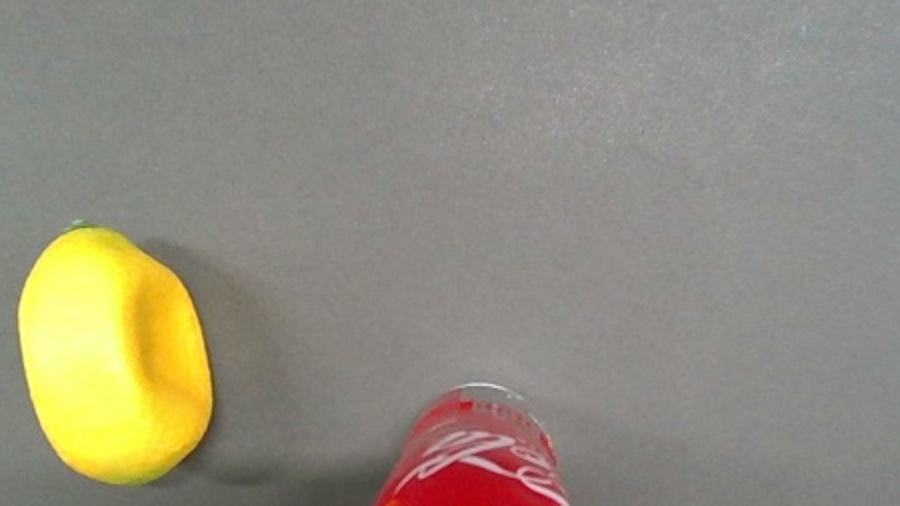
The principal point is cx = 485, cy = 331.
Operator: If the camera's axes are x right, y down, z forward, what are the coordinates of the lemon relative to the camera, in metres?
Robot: (-0.108, -0.002, 0.221)
